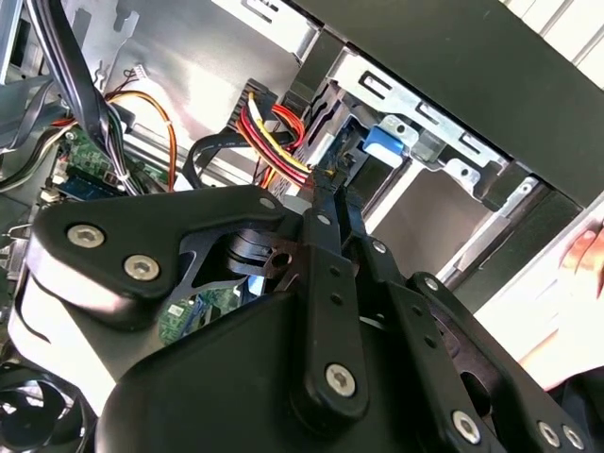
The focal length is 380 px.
> i need the depth for pixel column 132, row 76
[a] 168 mm
[b] 282 mm
[b] 282 mm
> Please tell me the depth of pixel column 549, row 325 as seen from the camera.
[a] 644 mm
[b] 428 mm
[c] 285 mm
[d] 968 mm
[b] 428 mm
> Could you tell me how far apart pixel column 37, row 352 and pixel column 304, row 204 really are?
[a] 85 mm
[b] 152 mm
[a] 85 mm
> depth of pixel column 37, row 352
[a] 116 mm
[b] 79 mm
[b] 79 mm
> Find the depth of pixel column 558, row 123.
[a] 93 mm
[b] 138 mm
[b] 138 mm
> How much distance separates the camera from pixel column 440, row 181?
[a] 904 mm
[b] 130 mm
[c] 474 mm
[d] 248 mm
[d] 248 mm
> What's the range from the camera to pixel column 54, row 164?
[a] 847 mm
[b] 503 mm
[c] 177 mm
[d] 298 mm
[d] 298 mm
